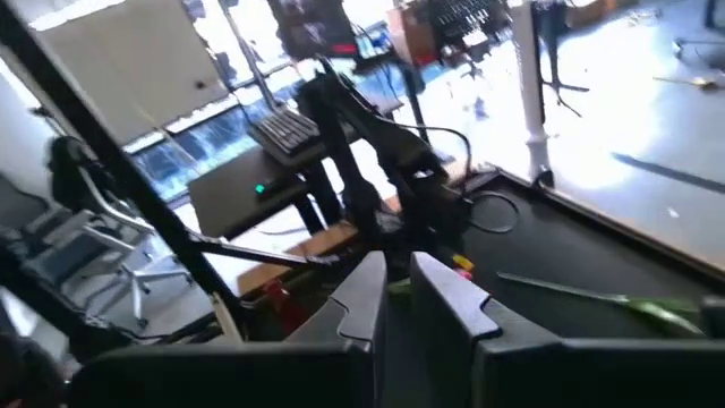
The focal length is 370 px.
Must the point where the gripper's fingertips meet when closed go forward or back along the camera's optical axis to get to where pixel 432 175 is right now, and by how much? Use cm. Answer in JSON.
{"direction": "forward", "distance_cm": 48.0}

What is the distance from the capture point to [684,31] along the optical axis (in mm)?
3341

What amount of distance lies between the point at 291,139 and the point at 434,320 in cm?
120.5

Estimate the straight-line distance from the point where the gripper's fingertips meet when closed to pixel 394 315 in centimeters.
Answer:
63.8

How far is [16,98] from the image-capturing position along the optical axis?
2.690m

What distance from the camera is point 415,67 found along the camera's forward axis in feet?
8.315

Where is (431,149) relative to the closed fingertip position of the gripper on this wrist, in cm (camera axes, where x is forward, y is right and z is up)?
(48.3, 8.8, 10.7)

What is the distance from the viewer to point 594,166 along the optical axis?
2.306 metres

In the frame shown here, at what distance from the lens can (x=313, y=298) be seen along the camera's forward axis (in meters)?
0.831

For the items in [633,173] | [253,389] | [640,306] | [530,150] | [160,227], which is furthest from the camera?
[530,150]

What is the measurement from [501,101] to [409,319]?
10.754ft

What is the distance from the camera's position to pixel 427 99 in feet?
12.910

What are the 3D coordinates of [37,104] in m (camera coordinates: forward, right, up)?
(2.696, -2.457, 0.735)

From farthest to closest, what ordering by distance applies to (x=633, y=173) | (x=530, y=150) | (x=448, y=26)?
(x=530, y=150), (x=448, y=26), (x=633, y=173)

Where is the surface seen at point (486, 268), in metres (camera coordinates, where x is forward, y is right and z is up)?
(0.738, 0.234, -0.128)

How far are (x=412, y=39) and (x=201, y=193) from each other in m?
1.746

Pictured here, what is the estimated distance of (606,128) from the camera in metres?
2.594

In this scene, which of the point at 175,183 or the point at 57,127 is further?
the point at 175,183

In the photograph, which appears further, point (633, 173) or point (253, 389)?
point (633, 173)

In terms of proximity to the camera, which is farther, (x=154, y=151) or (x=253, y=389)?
(x=154, y=151)

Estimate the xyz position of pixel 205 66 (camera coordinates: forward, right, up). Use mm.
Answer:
(3025, -1358, 1141)

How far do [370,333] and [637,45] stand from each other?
4549 mm

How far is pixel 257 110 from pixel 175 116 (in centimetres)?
73.0

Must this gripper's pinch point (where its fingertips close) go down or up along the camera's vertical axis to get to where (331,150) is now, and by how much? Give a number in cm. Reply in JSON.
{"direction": "up", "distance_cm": 12.8}

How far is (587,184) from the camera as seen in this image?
2189 millimetres

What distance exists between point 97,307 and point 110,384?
3460 mm

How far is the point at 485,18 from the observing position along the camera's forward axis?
8.049 feet
